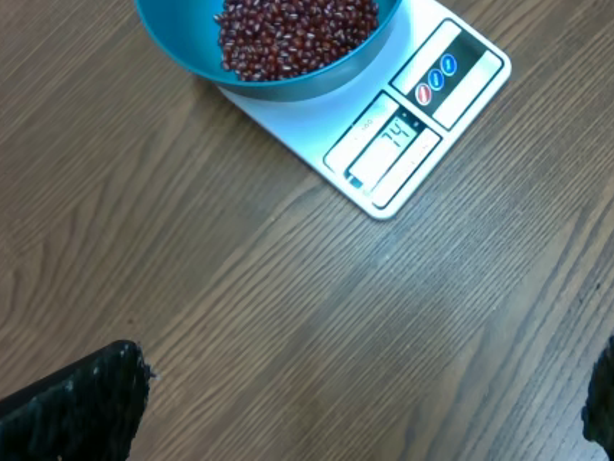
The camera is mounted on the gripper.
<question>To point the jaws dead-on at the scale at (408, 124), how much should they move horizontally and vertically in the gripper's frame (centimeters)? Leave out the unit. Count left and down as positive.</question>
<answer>-2.3, 2.3</answer>
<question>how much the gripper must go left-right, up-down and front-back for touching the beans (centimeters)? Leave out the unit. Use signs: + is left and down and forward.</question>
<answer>5.4, -4.8, 27.0</answer>
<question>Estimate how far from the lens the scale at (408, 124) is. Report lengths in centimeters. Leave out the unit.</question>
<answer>32.9</answer>
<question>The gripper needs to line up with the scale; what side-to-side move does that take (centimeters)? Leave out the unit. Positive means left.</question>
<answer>-2.3</answer>
